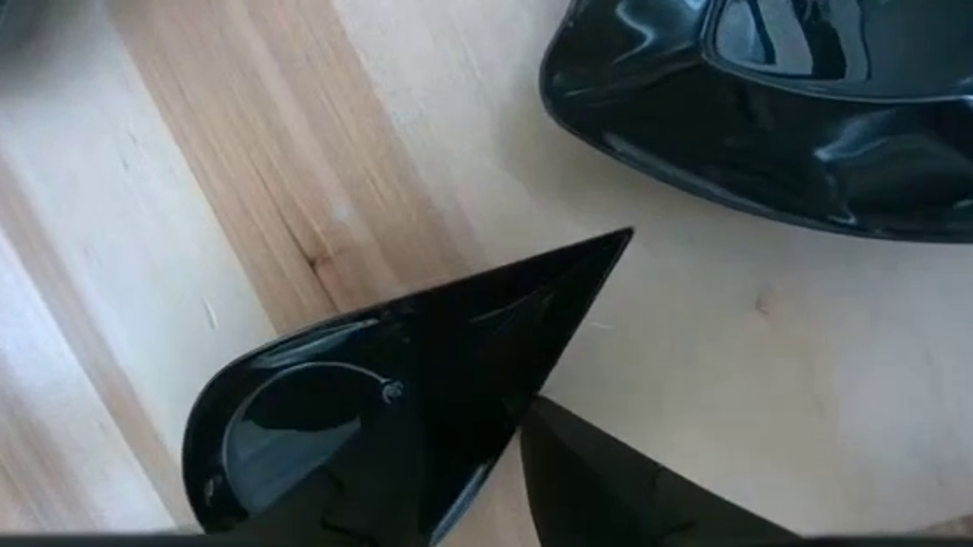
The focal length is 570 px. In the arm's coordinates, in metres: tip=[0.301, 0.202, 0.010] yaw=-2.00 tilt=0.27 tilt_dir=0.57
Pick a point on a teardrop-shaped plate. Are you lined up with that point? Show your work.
Teardrop-shaped plate: pixel (446, 354)
Going straight down, the gripper lands at: (471, 416)
Gap right in the picture ≈ -0.003 m
Gap up in the picture ≈ 0.016 m
Picture right, in the arm's axes = (cos(yaw), sin(yaw)) = (cos(-2.00), sin(-2.00)) = (-0.416, -0.909)
Picture up, in the arm's axes = (-sin(yaw), cos(yaw)) = (0.909, -0.416)
Move = gap right × picture right + gap up × picture up = -0.003 × (-0.416, -0.909) + 0.016 × (0.909, -0.416) = (0.016, -0.004) m
Goal = tip + move = (0.301, 0.202) + (0.016, -0.004) = (0.317, 0.198) m
Length of the move = √(0.016² + (-0.004)²) = 0.016 m
Lined up (within 0.02 m)? 0.016 < 0.02, so yes
